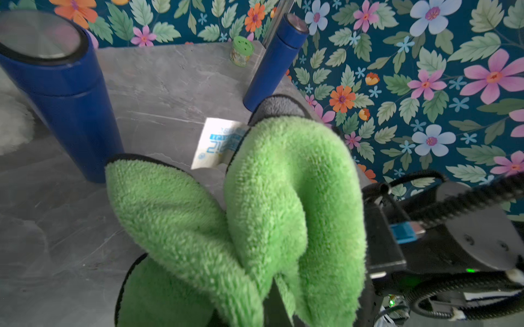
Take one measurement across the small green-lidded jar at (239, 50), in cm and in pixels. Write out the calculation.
Real size ≈ 6.6 cm
Opposite edges: (231, 49), (252, 53)
Apparent size = √((252 - 231)² + (53 - 49)²) = 21 px
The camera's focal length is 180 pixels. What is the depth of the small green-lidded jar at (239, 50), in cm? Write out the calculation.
Distance = focal length × real size / apparent size = 180 × 6.6 / 21 = 56.6 cm
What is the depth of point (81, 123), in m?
0.196
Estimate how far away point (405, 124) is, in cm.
52.2
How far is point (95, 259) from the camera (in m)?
0.263
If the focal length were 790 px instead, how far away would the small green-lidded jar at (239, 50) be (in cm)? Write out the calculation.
Distance = focal length × real size / apparent size = 790 × 6.6 / 21 = 248.3 cm
